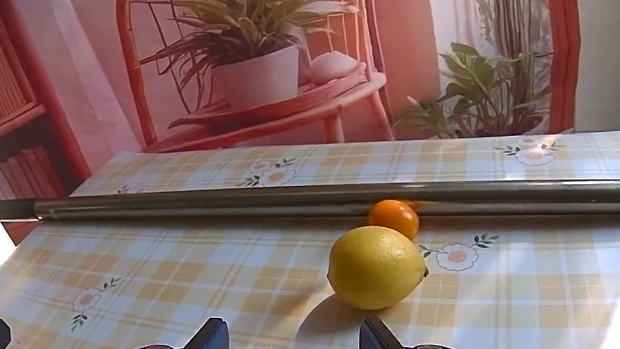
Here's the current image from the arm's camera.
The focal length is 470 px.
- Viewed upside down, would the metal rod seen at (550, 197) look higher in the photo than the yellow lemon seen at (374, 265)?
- No.
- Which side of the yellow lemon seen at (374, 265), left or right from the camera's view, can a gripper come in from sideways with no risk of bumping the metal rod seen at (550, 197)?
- Left.
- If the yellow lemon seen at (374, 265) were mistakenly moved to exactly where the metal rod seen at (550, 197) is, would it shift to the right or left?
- Right.
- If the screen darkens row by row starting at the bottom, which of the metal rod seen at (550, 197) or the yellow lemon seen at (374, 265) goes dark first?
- The yellow lemon.
